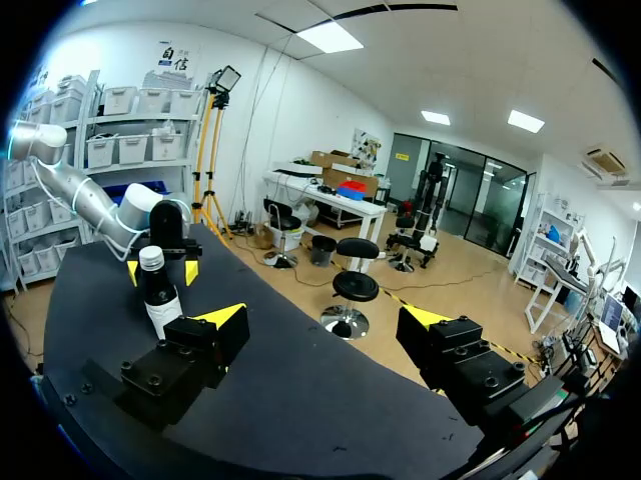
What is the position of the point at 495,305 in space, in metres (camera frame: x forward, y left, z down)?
(1.837, -2.023, 0.782)

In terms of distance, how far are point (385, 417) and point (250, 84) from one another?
2926 millimetres

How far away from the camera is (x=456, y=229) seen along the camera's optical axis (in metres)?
4.283

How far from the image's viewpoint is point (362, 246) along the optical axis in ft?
4.714

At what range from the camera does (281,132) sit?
8.430 feet

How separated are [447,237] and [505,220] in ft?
5.075

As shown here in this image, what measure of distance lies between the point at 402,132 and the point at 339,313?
4862 mm

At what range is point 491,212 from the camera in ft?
11.969

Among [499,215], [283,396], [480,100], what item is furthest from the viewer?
[499,215]

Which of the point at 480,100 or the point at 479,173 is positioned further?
the point at 479,173

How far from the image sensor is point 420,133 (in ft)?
14.133

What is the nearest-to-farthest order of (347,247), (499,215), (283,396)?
(283,396), (347,247), (499,215)

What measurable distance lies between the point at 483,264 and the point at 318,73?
4212mm

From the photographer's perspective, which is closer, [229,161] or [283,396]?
[283,396]

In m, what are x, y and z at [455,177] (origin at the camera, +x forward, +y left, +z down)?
(4.064, -2.971, -1.452)

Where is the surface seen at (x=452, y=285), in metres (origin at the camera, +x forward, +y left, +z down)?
(2.210, -1.536, 0.552)

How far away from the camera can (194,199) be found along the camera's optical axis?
1.650 meters

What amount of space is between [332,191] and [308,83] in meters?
1.872

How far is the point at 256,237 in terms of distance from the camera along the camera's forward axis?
232.2cm

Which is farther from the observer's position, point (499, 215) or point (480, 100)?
point (499, 215)

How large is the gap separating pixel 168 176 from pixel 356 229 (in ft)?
9.091

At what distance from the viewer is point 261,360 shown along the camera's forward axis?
1.069 ft

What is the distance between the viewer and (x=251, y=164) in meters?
2.456
